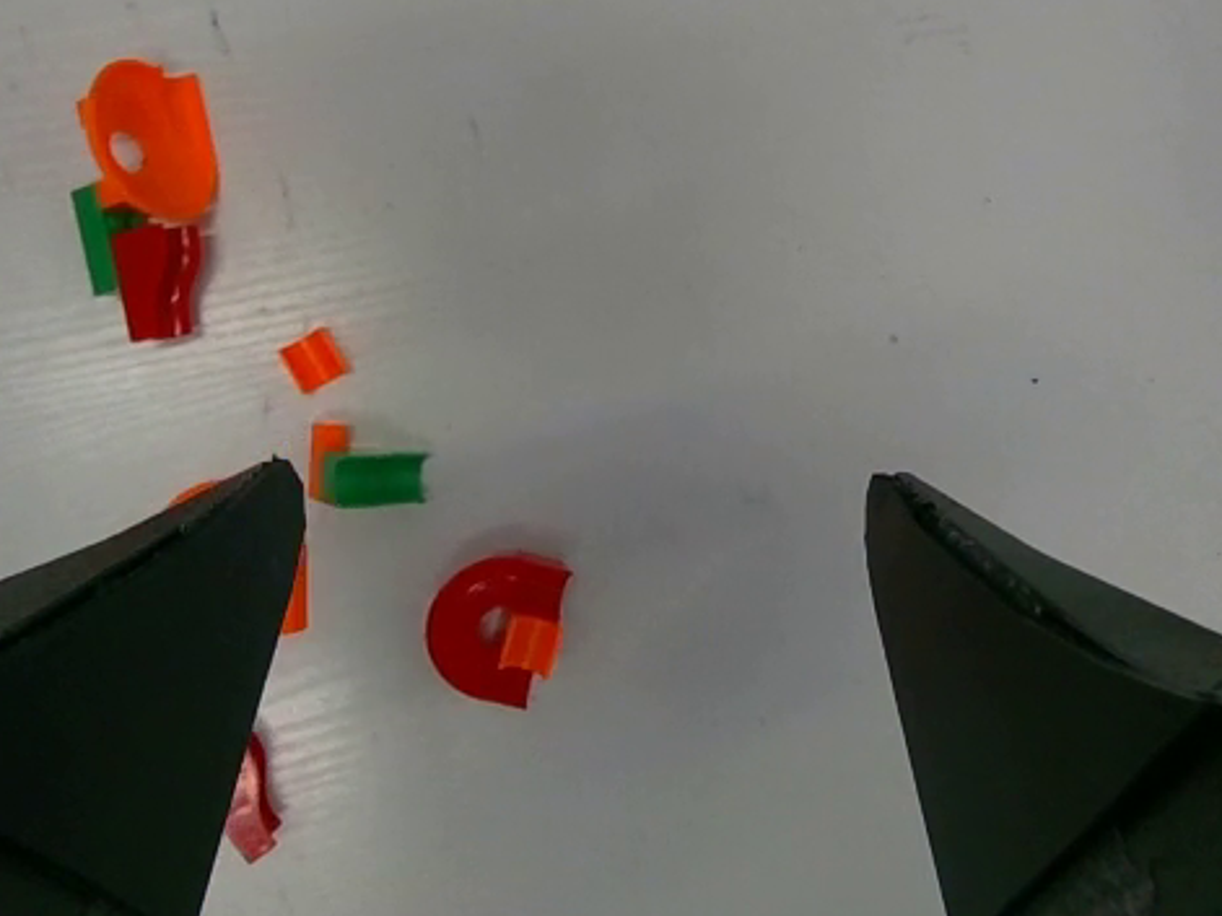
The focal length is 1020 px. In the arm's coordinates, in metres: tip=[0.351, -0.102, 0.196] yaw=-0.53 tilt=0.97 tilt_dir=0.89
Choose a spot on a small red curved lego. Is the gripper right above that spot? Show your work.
Small red curved lego: at (517, 585)
Going straight down, the gripper lands at: (483, 456)
Gap right in the picture: about 0.010 m
Gap up in the picture: about -0.039 m
Picture right, in the arm's axes = (cos(yaw), sin(yaw)) = (cos(-0.53), sin(-0.53)) = (0.863, -0.506)
Picture up, in the arm's axes = (-sin(yaw), cos(yaw)) = (0.506, 0.863)
Move = gap right * picture right + gap up * picture up = 0.010 * (0.863, -0.506) + (-0.039) * (0.506, 0.863) = (-0.011, -0.039) m
Goal = tip + move = (0.351, -0.102) + (-0.011, -0.039) = (0.340, -0.141) m
Distance to move = sqrt((-0.011)^2 + (-0.039)^2) = 0.041 m
Lined up (within 0.02 m)? 0.041 >= 0.02, so no
